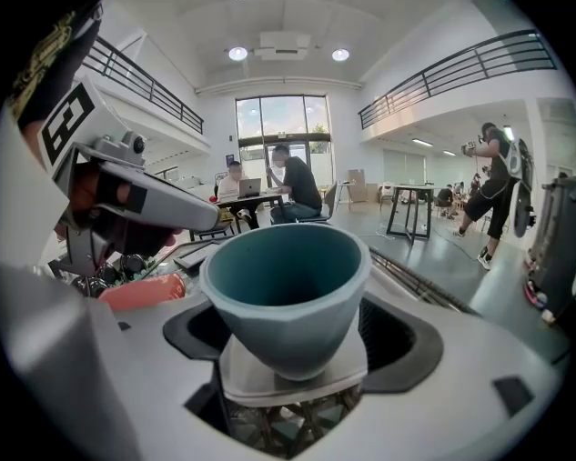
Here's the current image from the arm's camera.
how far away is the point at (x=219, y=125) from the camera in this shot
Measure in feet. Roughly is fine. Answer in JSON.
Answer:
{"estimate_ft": 13}
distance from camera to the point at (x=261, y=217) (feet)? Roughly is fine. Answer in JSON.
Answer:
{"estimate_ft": 12}
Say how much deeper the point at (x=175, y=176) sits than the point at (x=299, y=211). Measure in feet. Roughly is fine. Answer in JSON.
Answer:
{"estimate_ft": 9}
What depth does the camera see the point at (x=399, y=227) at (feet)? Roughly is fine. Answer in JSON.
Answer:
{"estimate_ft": 6}
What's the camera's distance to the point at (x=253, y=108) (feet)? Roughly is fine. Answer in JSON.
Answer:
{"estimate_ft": 13}
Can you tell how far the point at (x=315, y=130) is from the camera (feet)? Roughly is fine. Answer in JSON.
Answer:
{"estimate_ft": 15}
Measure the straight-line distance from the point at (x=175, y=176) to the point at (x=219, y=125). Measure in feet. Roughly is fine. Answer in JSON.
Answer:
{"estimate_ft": 9}
